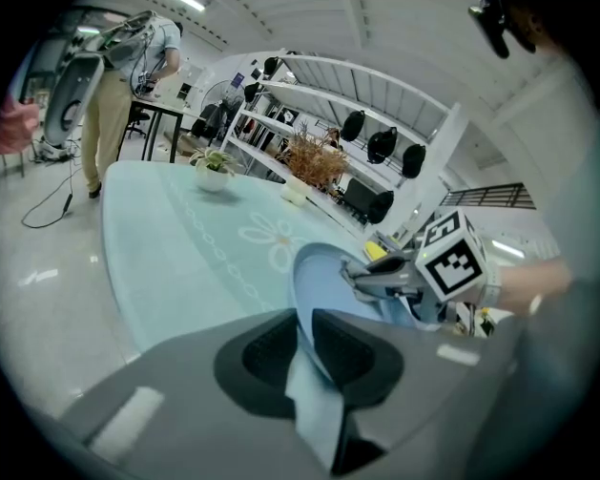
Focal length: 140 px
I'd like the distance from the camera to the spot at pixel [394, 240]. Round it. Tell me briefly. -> Approximately 43 inches.
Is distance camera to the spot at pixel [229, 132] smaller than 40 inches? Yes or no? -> no
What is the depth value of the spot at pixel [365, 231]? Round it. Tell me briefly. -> Approximately 42 inches.
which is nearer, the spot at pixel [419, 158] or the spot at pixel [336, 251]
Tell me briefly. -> Closer: the spot at pixel [336, 251]
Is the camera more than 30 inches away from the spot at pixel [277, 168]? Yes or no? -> yes
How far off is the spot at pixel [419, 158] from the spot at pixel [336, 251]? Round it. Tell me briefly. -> About 40 inches, straight-line.
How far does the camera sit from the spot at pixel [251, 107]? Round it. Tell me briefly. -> Its depth is about 156 inches.
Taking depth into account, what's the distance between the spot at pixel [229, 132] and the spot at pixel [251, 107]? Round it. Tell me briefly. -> Somewhere around 174 inches.
